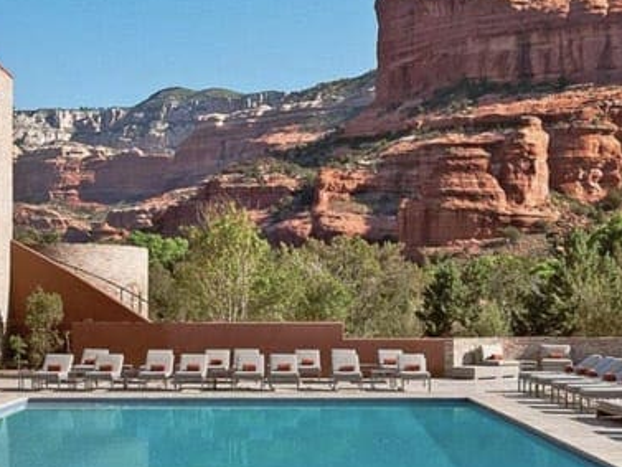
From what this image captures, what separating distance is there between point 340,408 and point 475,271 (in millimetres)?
18913

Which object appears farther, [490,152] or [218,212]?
[490,152]

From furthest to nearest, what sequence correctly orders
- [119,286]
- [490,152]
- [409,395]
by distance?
1. [490,152]
2. [119,286]
3. [409,395]

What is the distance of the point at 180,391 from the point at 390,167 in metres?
61.0

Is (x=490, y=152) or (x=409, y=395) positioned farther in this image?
(x=490, y=152)

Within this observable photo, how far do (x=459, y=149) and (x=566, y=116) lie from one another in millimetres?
9173

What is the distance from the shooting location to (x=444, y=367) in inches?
894

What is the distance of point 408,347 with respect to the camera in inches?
884

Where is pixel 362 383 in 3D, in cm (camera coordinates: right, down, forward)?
(91, 270, 2052)

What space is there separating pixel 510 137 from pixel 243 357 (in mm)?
58641

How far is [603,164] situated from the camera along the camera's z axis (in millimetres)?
75975

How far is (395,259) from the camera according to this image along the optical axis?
3908 cm

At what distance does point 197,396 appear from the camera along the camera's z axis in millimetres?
18027

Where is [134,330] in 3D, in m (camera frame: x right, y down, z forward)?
(-3.55, 1.95, 22.64)

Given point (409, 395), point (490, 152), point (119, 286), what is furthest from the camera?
point (490, 152)

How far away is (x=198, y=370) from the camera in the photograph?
19.7 metres

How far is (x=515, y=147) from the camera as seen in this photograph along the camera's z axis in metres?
75.4

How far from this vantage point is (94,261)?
87.9 ft

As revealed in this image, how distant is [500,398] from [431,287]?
9.91 m

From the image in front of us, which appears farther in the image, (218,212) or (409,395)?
(218,212)

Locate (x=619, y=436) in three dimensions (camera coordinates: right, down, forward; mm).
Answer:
(3495, 2317, 13191)

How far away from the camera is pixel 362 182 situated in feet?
259

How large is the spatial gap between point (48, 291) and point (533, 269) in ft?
78.2
